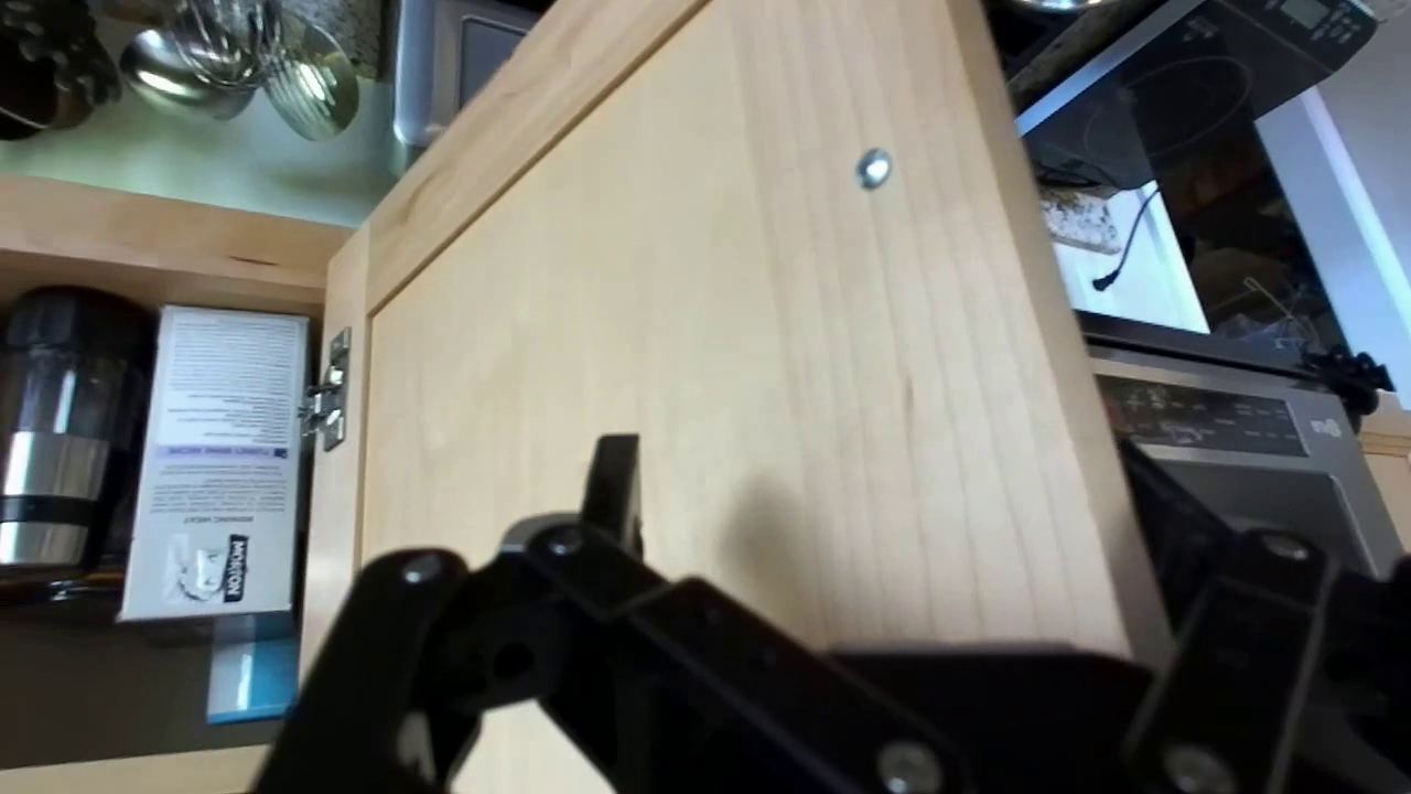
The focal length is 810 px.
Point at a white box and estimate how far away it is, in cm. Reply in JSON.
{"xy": [222, 463], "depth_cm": 42.8}
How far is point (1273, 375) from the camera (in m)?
0.667
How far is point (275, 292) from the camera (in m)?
0.446
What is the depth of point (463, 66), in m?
0.735
